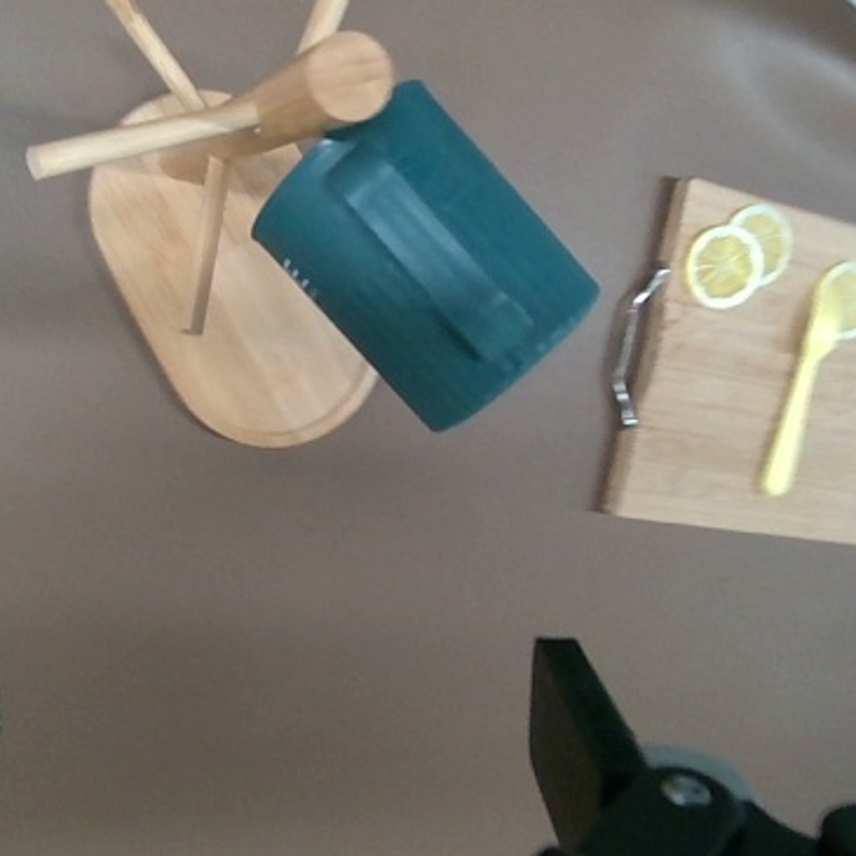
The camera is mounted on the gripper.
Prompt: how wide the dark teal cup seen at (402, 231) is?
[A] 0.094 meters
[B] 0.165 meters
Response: [A]

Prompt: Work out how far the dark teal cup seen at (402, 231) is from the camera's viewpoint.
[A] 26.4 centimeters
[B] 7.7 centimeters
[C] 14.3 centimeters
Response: [A]

